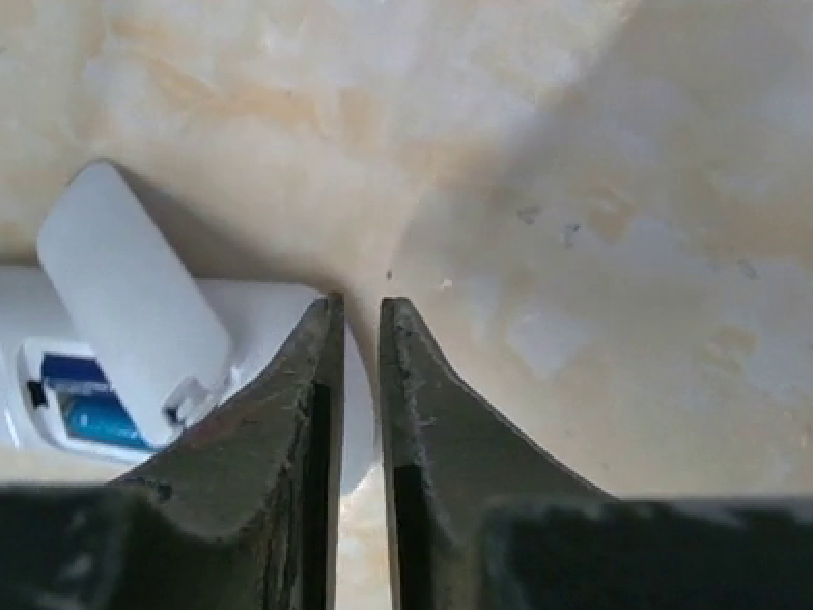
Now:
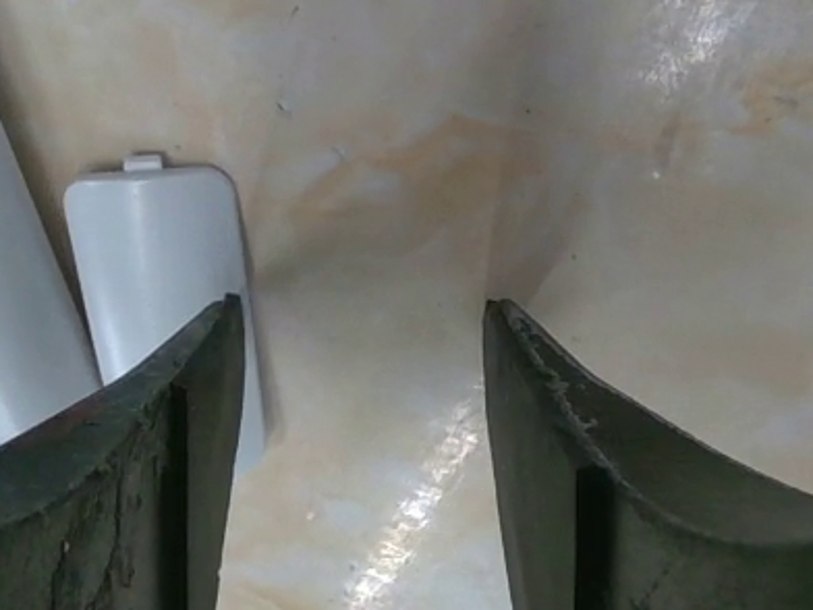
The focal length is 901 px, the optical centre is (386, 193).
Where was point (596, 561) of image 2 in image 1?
on the gripper
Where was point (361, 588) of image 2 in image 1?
out of view
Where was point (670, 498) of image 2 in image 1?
on the gripper
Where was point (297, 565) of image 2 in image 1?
out of view
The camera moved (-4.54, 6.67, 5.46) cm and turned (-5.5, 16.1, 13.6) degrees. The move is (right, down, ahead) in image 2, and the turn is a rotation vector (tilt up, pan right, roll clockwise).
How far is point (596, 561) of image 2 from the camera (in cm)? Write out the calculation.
Match in image 1: it moves with the camera, so can't triangulate
Depth ≈ 7.4 cm
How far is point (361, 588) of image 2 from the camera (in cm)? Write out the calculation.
Match in image 1: out of view, so can't triangulate
Depth ≈ 18.8 cm
